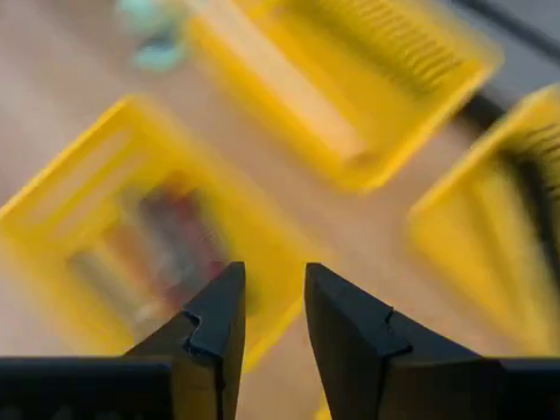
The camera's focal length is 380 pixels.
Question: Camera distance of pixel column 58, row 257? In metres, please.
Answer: 0.238 metres

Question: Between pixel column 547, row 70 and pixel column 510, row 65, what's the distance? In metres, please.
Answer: 0.027 metres

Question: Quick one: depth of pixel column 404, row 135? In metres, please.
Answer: 0.271 metres

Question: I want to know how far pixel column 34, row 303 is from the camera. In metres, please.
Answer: 0.233 metres

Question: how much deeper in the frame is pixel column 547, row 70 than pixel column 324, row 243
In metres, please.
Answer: 0.047 metres

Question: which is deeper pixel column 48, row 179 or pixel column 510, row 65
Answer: Pixel column 510, row 65

